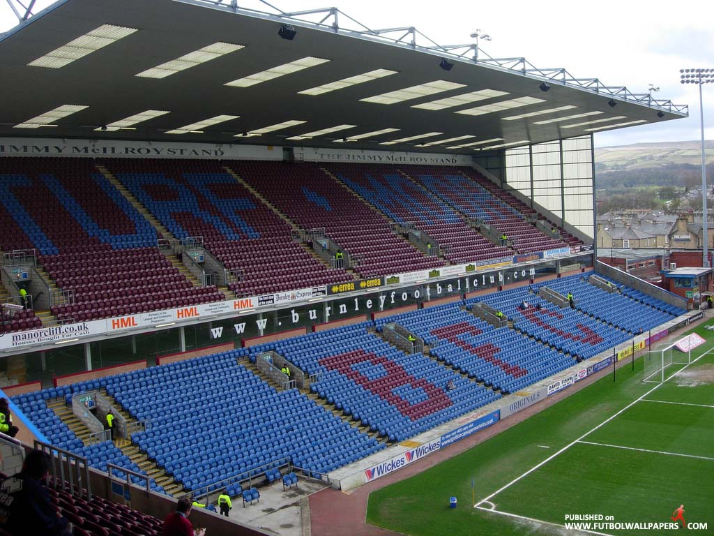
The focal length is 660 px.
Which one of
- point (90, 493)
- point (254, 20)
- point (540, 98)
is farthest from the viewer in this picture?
point (540, 98)

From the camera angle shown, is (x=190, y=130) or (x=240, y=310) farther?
(x=190, y=130)

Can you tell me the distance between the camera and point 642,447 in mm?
25078

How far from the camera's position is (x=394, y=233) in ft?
136

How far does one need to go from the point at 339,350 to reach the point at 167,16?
1795 centimetres

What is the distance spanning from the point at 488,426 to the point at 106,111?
20.7 metres

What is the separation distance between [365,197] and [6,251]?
24.0 meters

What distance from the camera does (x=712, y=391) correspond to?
32219 mm

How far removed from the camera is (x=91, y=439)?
817 inches

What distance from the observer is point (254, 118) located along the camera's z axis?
31969 mm

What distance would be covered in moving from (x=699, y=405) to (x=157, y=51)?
27.0m

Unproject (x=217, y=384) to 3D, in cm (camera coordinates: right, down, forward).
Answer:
(-537, 446, 2544)

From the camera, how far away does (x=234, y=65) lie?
2152 centimetres

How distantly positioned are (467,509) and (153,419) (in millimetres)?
10718

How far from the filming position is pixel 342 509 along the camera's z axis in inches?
805

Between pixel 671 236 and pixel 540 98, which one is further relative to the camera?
pixel 671 236

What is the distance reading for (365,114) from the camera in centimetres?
3347

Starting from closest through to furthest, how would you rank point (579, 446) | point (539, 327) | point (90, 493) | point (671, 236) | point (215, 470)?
point (90, 493) → point (215, 470) → point (579, 446) → point (539, 327) → point (671, 236)

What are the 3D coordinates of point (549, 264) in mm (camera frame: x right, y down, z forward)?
(14464, -236, 49875)

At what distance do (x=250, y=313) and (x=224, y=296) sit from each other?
130 cm

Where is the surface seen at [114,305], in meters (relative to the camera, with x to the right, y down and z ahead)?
(-8.96, 1.38, 24.44)

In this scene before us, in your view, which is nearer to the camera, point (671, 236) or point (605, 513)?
point (605, 513)

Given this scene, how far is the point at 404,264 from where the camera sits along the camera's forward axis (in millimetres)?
37469
